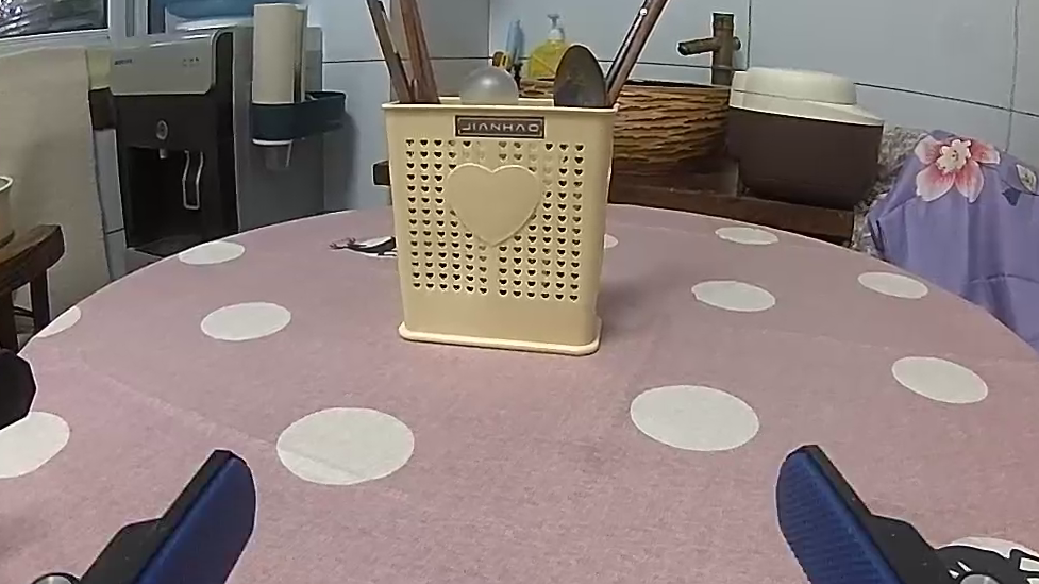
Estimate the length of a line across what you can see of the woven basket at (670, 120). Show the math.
Physical size ≈ 13.4 cm
Opposite edges: (666, 166), (674, 82)
Apparent size = √((674 - 666)² + (166 - 82)²) = 84 px
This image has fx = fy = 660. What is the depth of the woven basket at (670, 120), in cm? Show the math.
Depth = focal length × physical size / apparent size = 660 × 13.4 / 84 = 105.3 cm
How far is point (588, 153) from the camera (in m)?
0.37
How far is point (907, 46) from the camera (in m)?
1.11
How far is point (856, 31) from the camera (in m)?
1.15
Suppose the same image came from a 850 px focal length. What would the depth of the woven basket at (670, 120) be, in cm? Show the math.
Depth = focal length × physical size / apparent size = 850 × 13.4 / 84 = 135.6 cm
